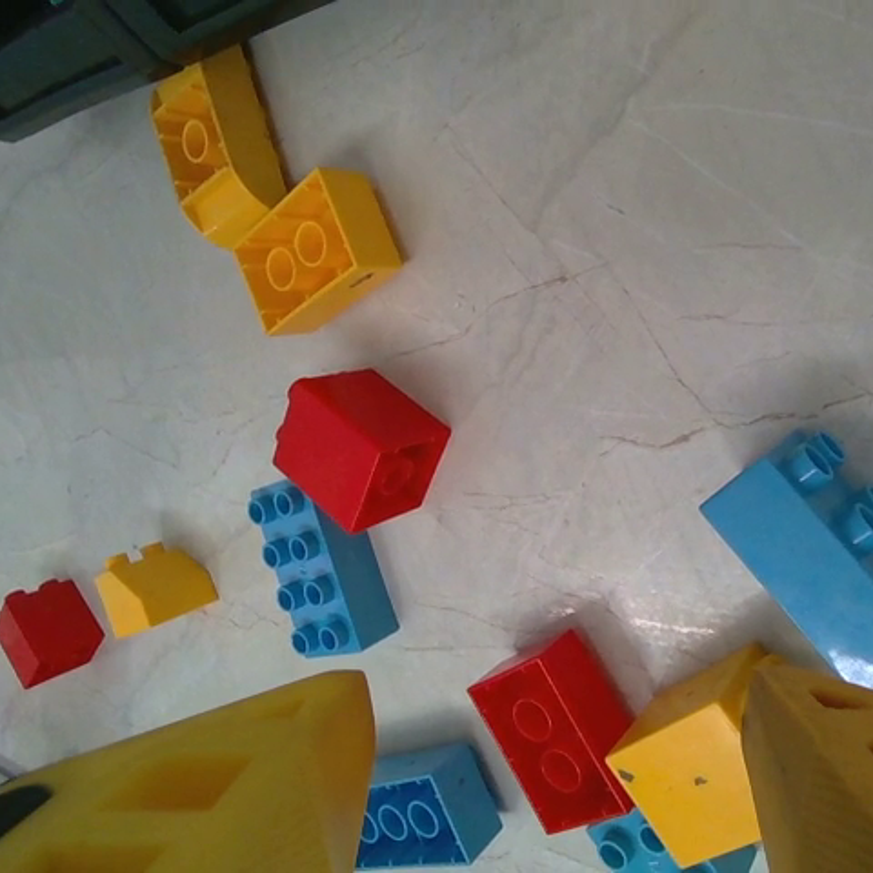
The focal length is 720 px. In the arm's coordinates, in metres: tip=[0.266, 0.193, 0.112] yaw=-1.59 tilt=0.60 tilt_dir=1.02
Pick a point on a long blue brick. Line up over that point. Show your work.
Long blue brick: at (862, 564)
Spot straight below the gripper: (722, 554)
Offset right in the picture ≈ 0.028 m
Offset up in the picture ≈ 0.003 m
Picture right, in the arm's axes = (cos(yaw), sin(yaw)) = (cos(-1.59), sin(-1.59)) = (-0.019, -1.000)
Picture up, in the arm's axes = (-sin(yaw), cos(yaw)) = (1.000, -0.019)
Move = offset right · picture right + offset up · picture up = 0.028 · (-0.019, -1.000) + 0.003 · (1.000, -0.019) = (0.002, -0.028) m
Goal = tip + move = (0.266, 0.193) + (0.002, -0.028) = (0.268, 0.165) m
Length of the move = √(0.002² + (-0.028)²) = 0.028 m
Already lined up (within 0.02 m)? 0.028 ≥ 0.02, so no
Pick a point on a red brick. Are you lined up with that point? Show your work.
Red brick: at (553, 726)
Spot straight below the gripper: (722, 554)
Offset right in the picture ≈ -0.050 m
Offset up in the picture ≈ -0.062 m
Picture right, in the arm's axes = (cos(yaw), sin(yaw)) = (cos(-1.59), sin(-1.59)) = (-0.019, -1.000)
Picture up, in the arm's axes = (-sin(yaw), cos(yaw)) = (1.000, -0.019)
Move = offset right · picture right + offset up · picture up = -0.050 · (-0.019, -1.000) + (-0.062) · (1.000, -0.019) = (-0.061, 0.051) m
Goal = tip + move = (0.266, 0.193) + (-0.061, 0.051) = (0.205, 0.244) m
Length of the move = √((-0.061)² + 0.051²) = 0.080 m
Lined up (within 0.02 m)? 0.080 ≥ 0.02, so no
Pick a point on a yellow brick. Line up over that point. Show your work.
Yellow brick: at (690, 775)
Spot straight below the gripper: (722, 554)
Offset right in the picture ≈ -0.007 m
Offset up in the picture ≈ -0.056 m
Picture right, in the arm's axes = (cos(yaw), sin(yaw)) = (cos(-1.59), sin(-1.59)) = (-0.019, -1.000)
Picture up, in the arm's axes = (-sin(yaw), cos(yaw)) = (1.000, -0.019)
Move = offset right · picture right + offset up · picture up = -0.007 · (-0.019, -1.000) + (-0.056) · (1.000, -0.019) = (-0.056, 0.008) m
Goal = tip + move = (0.266, 0.193) + (-0.056, 0.008) = (0.210, 0.201) m
Length of the move = √((-0.056)² + 0.008²) = 0.057 m
Already lined up (within 0.02 m)? 0.057 ≥ 0.02, so no
